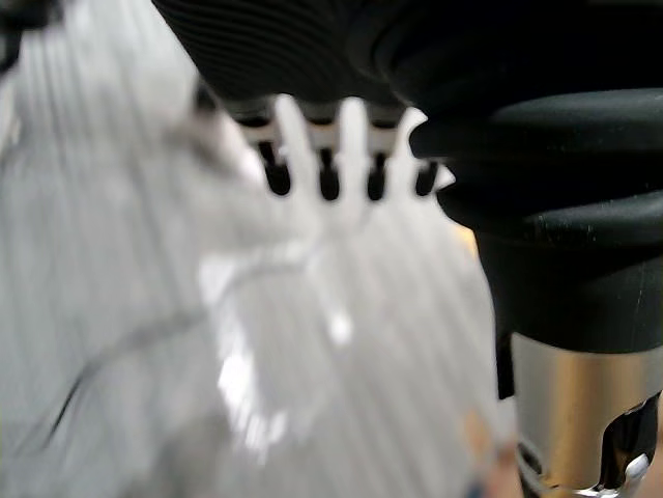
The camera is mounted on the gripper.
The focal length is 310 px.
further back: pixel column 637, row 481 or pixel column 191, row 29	pixel column 637, row 481
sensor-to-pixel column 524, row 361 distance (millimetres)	70
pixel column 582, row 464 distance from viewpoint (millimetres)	60
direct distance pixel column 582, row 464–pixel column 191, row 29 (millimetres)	122
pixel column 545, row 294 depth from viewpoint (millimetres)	55
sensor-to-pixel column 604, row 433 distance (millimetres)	57
